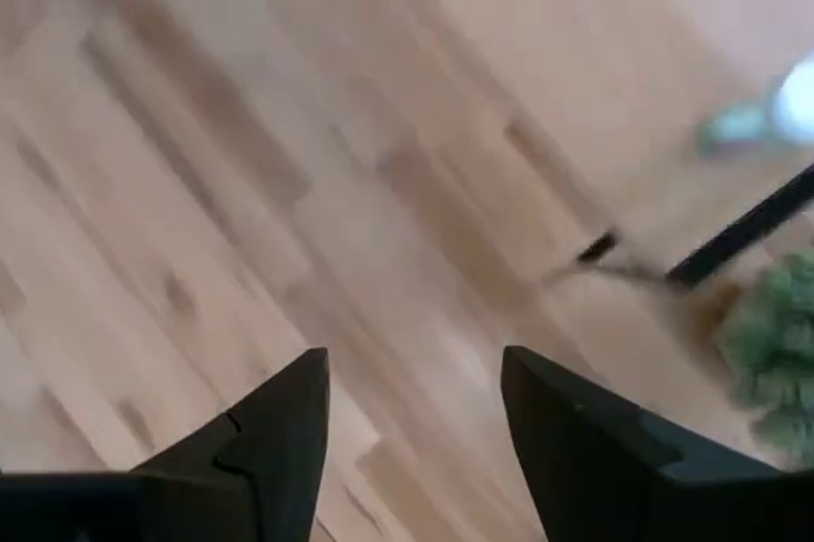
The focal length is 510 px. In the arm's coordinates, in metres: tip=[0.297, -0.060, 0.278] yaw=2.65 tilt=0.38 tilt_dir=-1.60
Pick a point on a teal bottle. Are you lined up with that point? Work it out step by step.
Teal bottle: pixel (802, 102)
Where the gripper would land: (456, 296)
Gap right in the image ≈ 0.239 m
Gap up in the image ≈ 0.137 m
Image right, in the arm's axes = (cos(yaw), sin(yaw)) = (cos(2.65), sin(2.65)) = (-0.882, 0.472)
Image up, in the arm's axes = (-sin(yaw), cos(yaw)) = (-0.472, -0.882)
Move = gap right × image right + gap up × image up = 0.239 × (-0.882, 0.472) + 0.137 × (-0.472, -0.882) = (-0.275, -0.008) m
Goal = tip + move = (0.297, -0.060) + (-0.275, -0.008) = (0.022, -0.068) m
Distance to move = √((-0.275)² + (-0.008)²) = 0.275 m
Lined up (within 0.02 m)? 0.275 ≥ 0.02, so no
